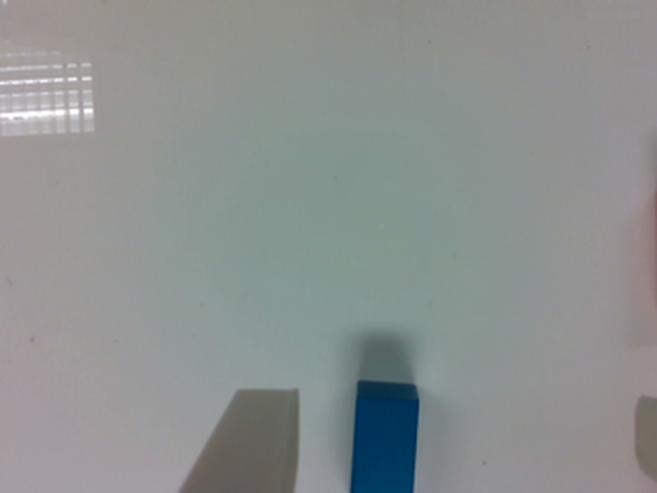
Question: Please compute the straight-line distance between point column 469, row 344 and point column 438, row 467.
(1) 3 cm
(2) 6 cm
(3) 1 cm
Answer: 2

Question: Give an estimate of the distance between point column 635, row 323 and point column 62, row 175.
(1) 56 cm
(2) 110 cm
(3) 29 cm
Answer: 3

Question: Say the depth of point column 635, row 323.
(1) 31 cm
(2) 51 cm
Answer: 1

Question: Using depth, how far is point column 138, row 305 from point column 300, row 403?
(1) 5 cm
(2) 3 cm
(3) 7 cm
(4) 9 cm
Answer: 4

